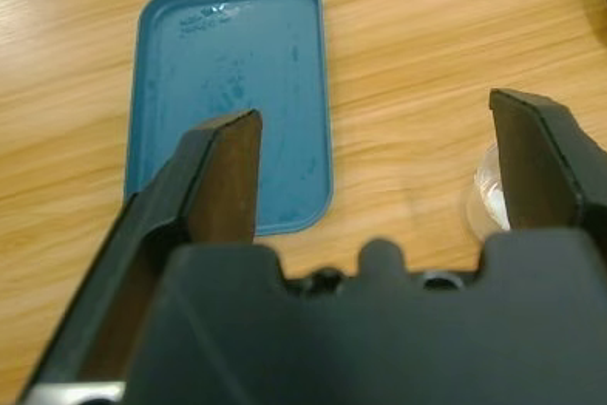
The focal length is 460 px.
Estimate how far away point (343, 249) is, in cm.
35.4
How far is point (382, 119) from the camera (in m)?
0.384
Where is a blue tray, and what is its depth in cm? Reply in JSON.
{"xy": [229, 47], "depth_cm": 41.6}
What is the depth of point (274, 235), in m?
0.361
